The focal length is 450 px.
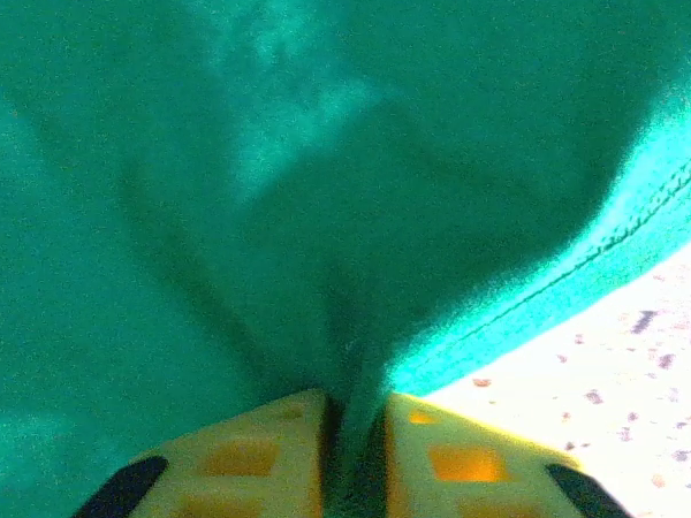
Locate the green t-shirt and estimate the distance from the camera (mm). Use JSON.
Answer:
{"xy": [326, 149], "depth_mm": 87}

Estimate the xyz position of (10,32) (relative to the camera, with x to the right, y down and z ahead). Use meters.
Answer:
(-0.069, -0.046, 0.091)

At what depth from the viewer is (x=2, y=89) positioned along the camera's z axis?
92 mm

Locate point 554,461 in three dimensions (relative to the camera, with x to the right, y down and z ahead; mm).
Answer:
(30, 29, 64)

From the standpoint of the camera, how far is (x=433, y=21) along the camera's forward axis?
83 mm

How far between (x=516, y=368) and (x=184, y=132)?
82 mm

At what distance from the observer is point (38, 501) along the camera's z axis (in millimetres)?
99

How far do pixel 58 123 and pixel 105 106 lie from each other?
0.43 inches

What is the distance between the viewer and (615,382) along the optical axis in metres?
0.090

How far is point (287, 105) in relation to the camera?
8.7cm

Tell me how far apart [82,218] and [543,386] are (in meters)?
0.101

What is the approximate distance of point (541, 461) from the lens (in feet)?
0.209

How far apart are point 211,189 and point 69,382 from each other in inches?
2.02

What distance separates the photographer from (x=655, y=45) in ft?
0.257

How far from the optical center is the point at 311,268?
3.49 inches
